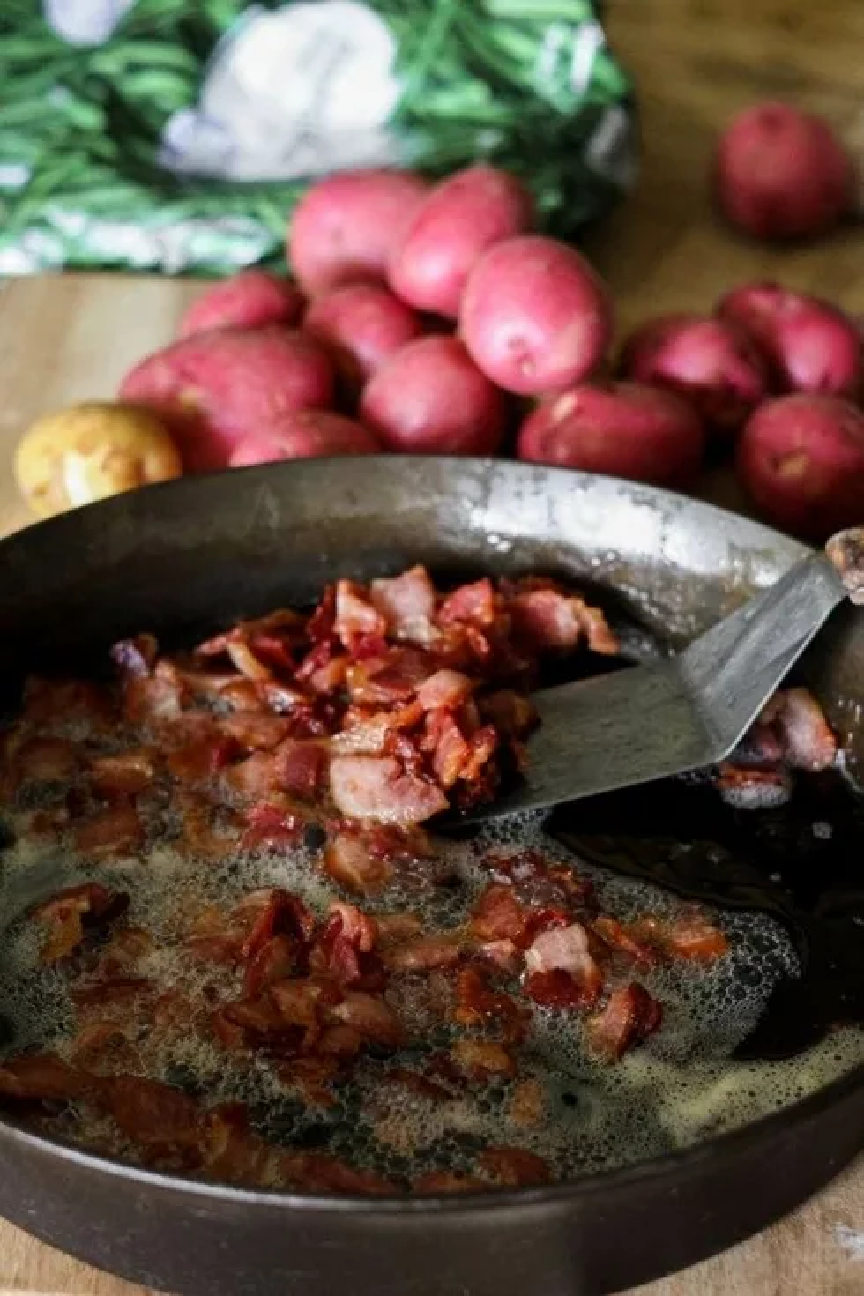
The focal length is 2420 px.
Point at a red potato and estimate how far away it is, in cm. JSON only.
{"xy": [230, 387], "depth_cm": 72.8}
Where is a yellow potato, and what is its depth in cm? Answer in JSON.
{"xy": [92, 455], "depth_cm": 70.3}
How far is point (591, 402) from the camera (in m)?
0.71
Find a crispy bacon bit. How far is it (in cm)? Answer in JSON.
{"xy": [383, 790], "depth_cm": 61.2}
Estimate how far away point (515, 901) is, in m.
0.59
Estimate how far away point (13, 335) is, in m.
0.83
